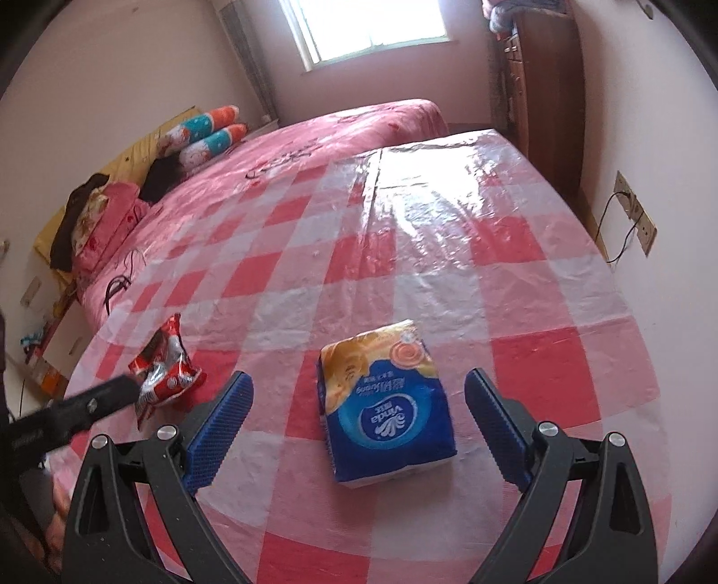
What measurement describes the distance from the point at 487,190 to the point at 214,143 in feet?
7.155

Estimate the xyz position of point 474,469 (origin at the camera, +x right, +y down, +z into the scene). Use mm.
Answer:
(49, 75, 97)

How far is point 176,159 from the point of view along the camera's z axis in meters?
1.537

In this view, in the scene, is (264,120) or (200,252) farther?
(264,120)

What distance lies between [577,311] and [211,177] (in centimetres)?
156.3

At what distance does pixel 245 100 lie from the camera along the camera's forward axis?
2263mm

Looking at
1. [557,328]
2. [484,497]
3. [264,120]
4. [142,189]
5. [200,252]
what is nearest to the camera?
[484,497]

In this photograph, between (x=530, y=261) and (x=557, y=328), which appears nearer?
(x=557, y=328)

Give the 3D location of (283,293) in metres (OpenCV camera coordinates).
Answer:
(-0.062, -0.003, 0.214)

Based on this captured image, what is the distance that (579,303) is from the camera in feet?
0.425

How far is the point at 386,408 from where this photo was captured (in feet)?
0.371

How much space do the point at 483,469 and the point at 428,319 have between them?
0.295 ft

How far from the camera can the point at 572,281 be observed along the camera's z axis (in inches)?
5.55

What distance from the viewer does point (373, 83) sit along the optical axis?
1.934 meters

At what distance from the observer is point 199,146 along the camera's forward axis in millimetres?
1577

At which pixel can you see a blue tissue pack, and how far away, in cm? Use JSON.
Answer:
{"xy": [385, 418], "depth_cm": 11.0}

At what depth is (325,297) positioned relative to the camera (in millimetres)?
196

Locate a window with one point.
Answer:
[368, 27]

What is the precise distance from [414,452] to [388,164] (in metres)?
0.330
